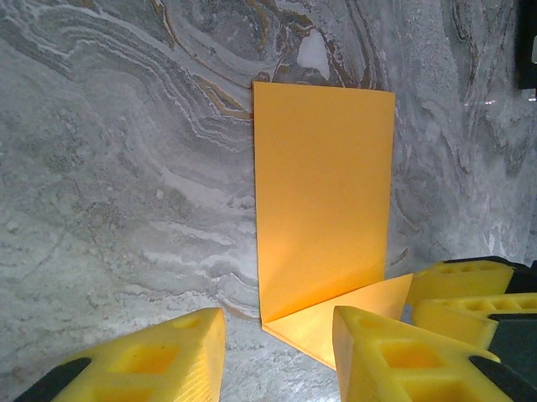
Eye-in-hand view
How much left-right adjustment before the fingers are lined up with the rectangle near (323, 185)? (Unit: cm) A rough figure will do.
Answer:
Right by 2cm.
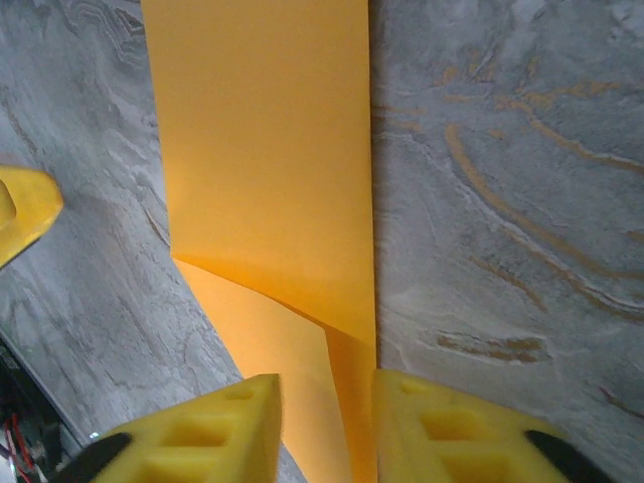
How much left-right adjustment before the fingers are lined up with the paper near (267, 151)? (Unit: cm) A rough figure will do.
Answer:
Left by 2cm.
